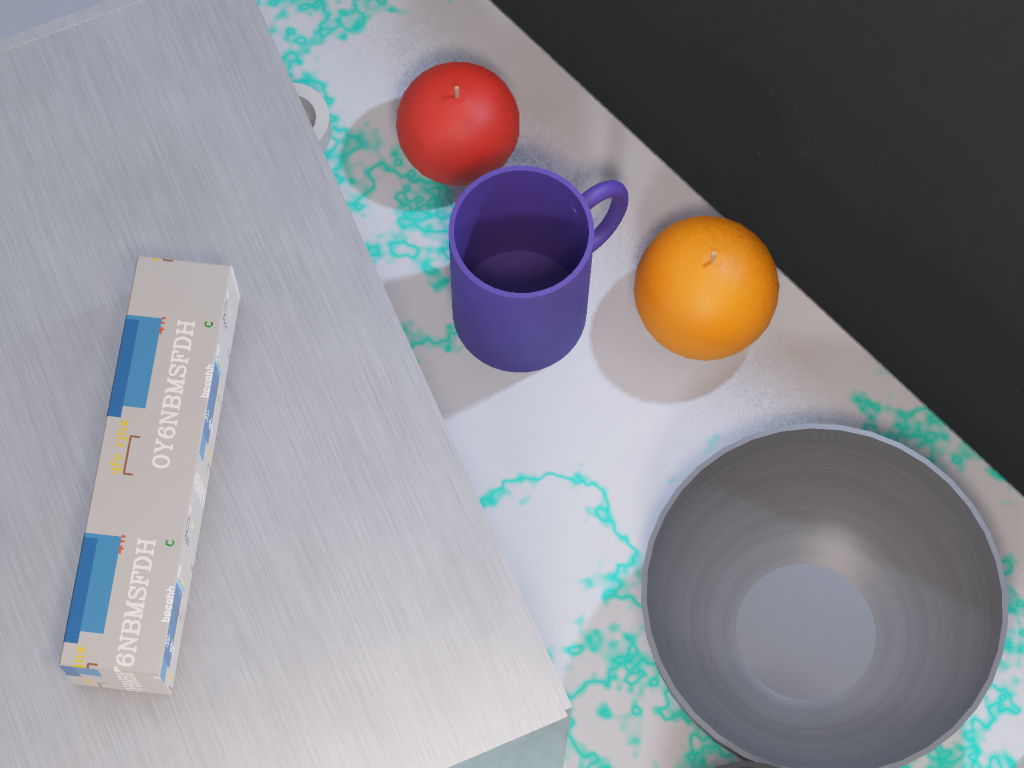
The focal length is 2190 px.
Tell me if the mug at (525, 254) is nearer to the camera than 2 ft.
nope
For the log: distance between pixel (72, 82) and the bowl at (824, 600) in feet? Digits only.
1.6
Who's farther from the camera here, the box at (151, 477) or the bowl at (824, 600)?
bowl
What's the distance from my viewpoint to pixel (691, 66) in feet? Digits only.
5.0
